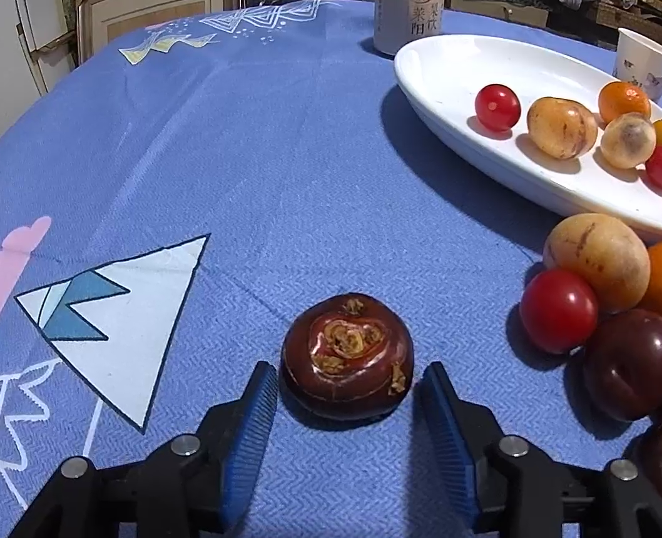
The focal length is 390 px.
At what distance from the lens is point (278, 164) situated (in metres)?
0.205

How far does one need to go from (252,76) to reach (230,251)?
0.203 meters

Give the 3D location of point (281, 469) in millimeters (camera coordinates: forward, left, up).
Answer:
(107, 16, -62)

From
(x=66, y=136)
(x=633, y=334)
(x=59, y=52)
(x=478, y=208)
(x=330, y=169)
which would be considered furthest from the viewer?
(x=59, y=52)

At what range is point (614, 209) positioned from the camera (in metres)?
0.128

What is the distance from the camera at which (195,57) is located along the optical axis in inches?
13.21

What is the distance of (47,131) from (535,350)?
39.3 centimetres

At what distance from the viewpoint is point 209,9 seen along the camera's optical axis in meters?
0.971

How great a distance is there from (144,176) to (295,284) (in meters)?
0.126

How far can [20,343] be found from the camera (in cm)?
13.3

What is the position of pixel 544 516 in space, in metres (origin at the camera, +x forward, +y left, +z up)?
(0.050, -0.037, -0.044)

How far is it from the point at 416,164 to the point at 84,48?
1.453 m

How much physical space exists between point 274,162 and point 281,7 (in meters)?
0.366

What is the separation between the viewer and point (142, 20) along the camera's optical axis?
0.978 metres

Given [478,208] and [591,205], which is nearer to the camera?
[591,205]

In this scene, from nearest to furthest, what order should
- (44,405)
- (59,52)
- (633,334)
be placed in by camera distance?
(633,334)
(44,405)
(59,52)

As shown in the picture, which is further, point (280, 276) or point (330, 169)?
point (330, 169)

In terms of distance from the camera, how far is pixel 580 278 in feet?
0.376

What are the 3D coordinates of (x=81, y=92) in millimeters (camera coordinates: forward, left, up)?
(309, 263, 186)

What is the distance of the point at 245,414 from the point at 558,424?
0.104m

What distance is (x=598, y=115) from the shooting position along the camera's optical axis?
0.811 ft

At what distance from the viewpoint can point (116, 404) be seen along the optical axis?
119 mm

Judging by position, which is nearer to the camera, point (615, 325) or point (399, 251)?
point (615, 325)
